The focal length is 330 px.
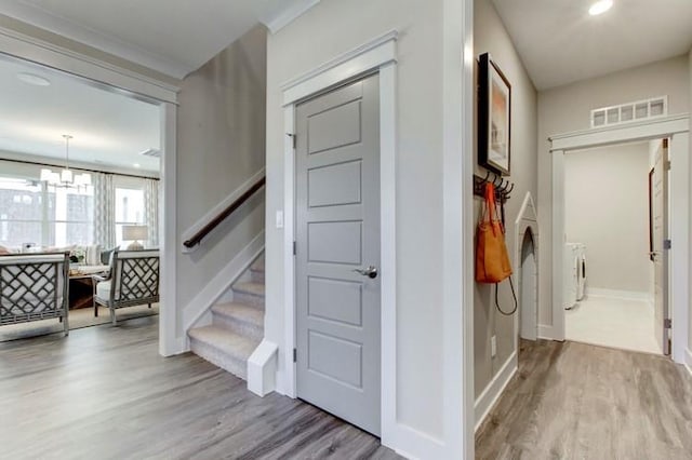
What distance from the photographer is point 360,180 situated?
73.7 inches

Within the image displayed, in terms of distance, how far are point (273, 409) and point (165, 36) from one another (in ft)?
9.36

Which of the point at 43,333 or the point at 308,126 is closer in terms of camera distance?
the point at 308,126

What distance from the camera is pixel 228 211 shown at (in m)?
3.32

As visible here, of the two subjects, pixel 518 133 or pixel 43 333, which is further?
pixel 43 333

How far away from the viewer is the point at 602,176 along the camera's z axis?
19.3 ft

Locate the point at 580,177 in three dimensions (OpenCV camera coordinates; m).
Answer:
(4.39, -0.98, 6.11)

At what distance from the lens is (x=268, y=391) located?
7.45 feet

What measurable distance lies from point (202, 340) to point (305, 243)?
1.53 meters

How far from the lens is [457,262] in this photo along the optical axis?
1454 mm

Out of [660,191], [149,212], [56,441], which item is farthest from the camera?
[149,212]

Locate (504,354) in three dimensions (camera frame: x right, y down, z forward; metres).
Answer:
(1.20, 0.94, 2.46)

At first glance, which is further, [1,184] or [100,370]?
[1,184]

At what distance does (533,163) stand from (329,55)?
2.60 m

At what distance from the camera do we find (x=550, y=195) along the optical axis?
357 centimetres

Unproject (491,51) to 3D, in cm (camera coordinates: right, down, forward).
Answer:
(100, -123, 225)

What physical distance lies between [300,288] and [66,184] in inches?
214

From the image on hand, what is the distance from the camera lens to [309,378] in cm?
213

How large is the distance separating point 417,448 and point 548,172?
3.23m

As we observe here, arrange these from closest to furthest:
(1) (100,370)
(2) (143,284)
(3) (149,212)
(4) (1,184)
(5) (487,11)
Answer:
(5) (487,11) → (1) (100,370) → (2) (143,284) → (4) (1,184) → (3) (149,212)

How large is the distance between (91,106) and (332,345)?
14.5ft

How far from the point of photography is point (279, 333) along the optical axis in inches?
91.4

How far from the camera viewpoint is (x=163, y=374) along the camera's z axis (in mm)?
2562
